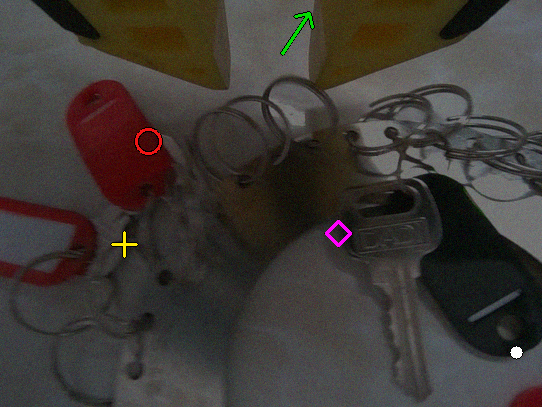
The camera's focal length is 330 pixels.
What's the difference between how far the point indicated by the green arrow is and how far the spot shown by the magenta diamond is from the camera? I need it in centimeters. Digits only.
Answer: 2.5
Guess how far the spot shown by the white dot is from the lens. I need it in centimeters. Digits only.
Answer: 7.9
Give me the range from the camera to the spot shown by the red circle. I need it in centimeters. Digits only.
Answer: 9.5
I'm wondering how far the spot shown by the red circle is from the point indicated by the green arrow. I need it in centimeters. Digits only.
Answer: 7.3
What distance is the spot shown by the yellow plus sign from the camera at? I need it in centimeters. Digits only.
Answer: 9.5
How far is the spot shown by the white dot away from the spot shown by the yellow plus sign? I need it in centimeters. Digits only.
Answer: 10.5
